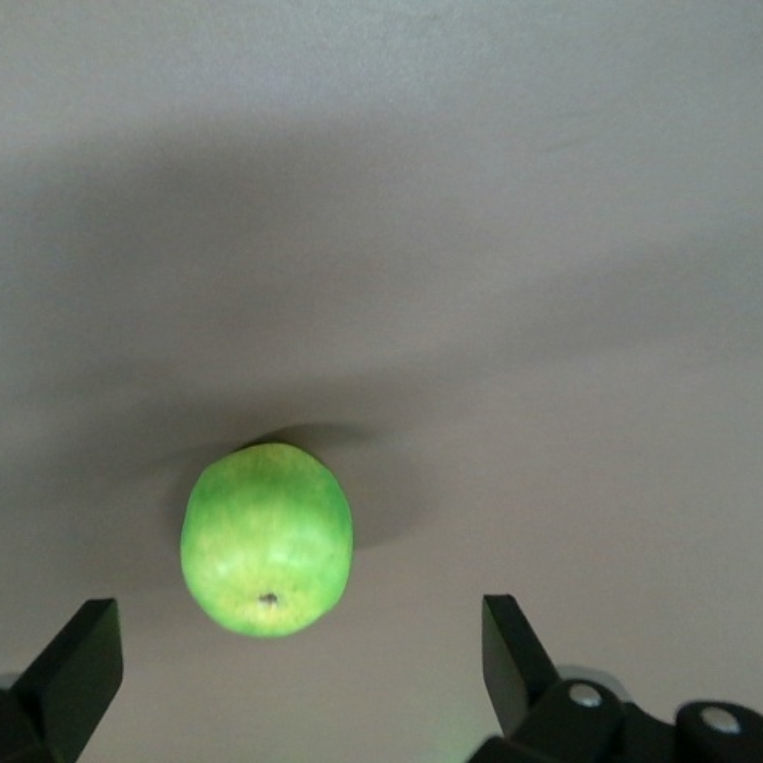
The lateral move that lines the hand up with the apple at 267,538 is 19 mm left.
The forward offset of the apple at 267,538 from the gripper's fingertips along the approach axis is 87 mm.
